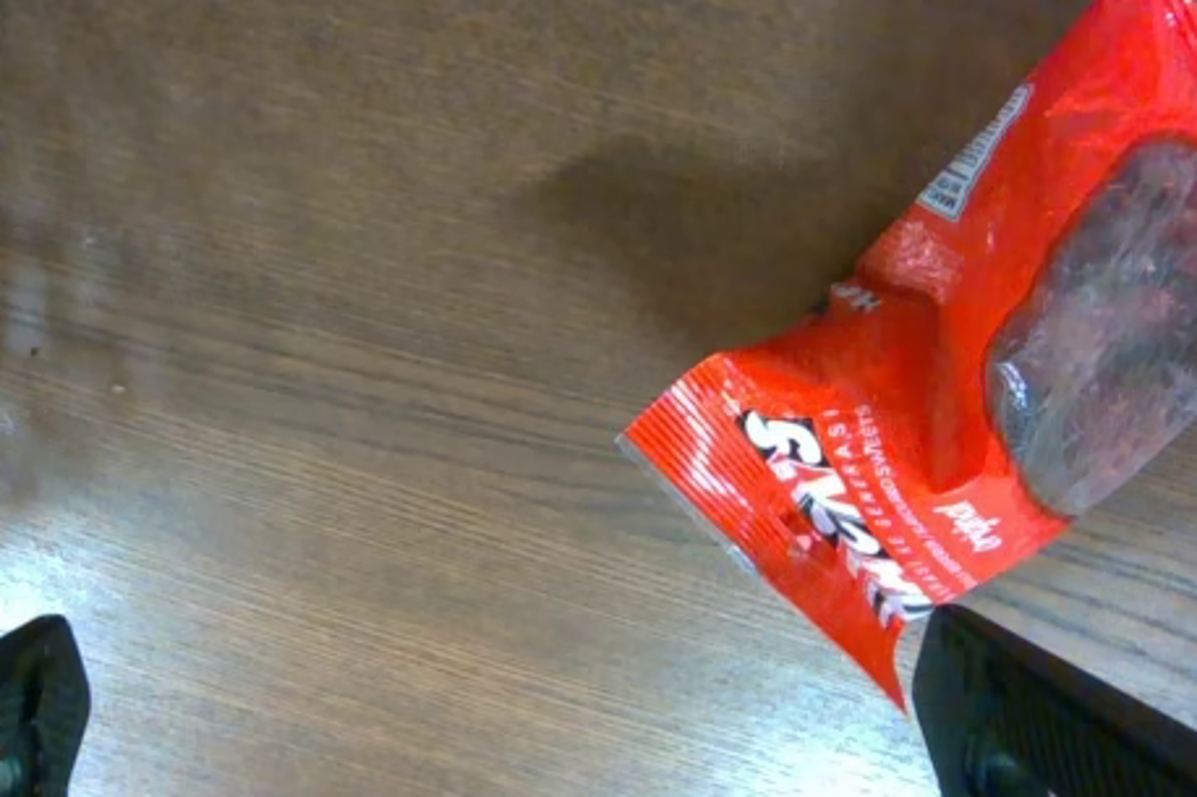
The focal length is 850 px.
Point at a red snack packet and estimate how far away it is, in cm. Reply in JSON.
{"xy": [889, 445], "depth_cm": 18.1}
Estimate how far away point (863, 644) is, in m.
0.211
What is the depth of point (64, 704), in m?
0.091
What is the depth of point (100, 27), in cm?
23.6
